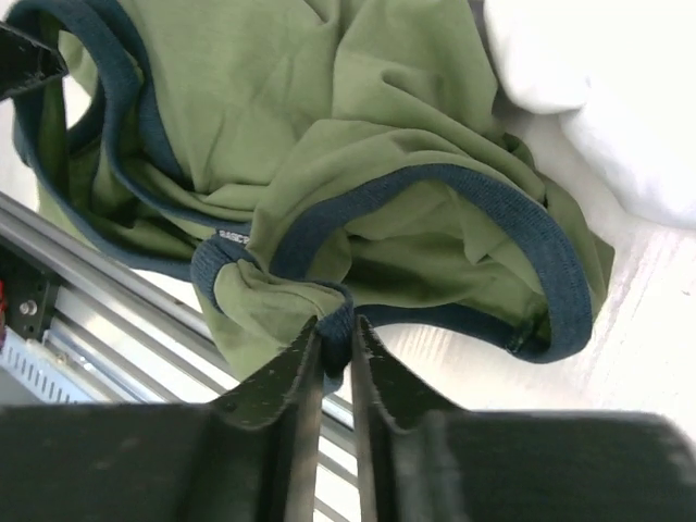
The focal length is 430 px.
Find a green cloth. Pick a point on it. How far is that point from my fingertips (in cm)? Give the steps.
Where the fingertips would meet: pixel (337, 322), depth ≈ 14.9 cm
Green cloth: pixel (294, 103), depth ≈ 18.9 cm
Ahead = object depth - fingertip depth = 18.9 - 14.9 = 4.0 cm
Right of the fingertips ≈ -2.0 cm
Down from the fingertips ≈ -9.2 cm
Straight-line distance = sqrt(ahead^2 + right^2 + down^2) = sqrt(4.0^2 + (-2.0)^2 + (-9.2)^2) = 10.2 cm
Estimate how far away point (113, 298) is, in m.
0.342
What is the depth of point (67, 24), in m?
0.187
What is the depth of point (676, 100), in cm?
11.5
